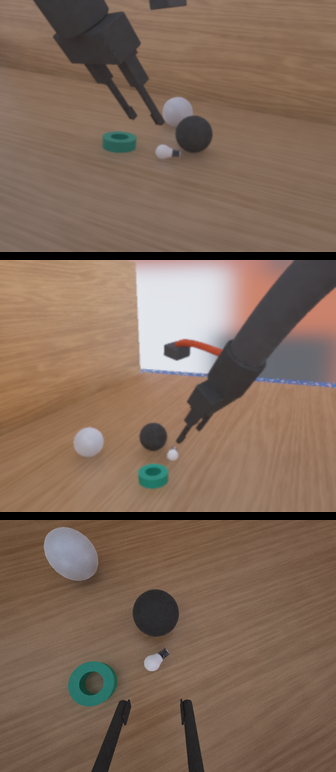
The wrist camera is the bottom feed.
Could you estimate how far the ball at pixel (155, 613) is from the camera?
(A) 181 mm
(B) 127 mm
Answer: (A)
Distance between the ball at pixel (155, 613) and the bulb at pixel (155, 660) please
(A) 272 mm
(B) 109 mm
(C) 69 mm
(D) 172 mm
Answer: (C)
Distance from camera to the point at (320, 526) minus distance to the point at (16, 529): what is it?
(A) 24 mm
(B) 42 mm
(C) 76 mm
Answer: (C)
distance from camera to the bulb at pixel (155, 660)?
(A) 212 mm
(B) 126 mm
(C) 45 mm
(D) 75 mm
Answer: (A)
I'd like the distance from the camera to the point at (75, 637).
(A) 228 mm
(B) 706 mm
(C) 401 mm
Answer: (A)
